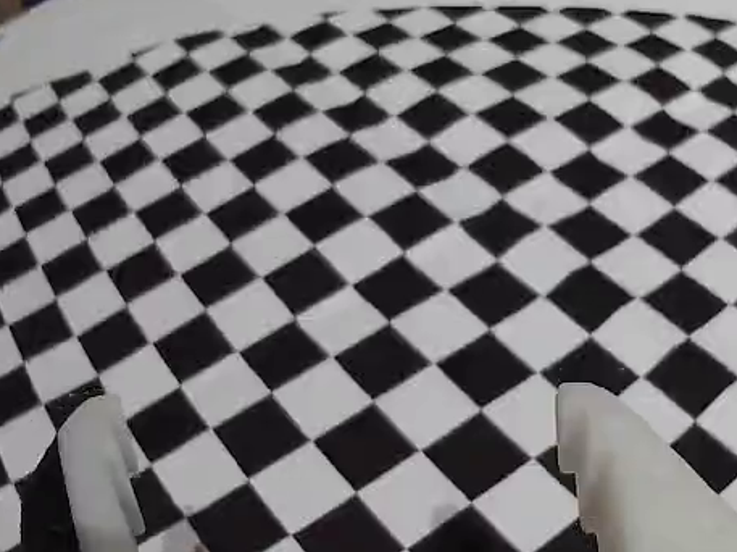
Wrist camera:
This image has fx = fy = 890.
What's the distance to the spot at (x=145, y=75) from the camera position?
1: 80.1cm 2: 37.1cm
2

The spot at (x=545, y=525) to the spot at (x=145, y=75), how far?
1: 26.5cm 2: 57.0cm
1

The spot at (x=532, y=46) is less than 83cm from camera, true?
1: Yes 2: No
1

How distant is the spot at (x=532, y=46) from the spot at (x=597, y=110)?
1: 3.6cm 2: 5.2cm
2

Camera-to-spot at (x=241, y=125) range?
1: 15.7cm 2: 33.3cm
2

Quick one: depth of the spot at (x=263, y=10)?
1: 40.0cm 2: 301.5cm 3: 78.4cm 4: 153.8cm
1

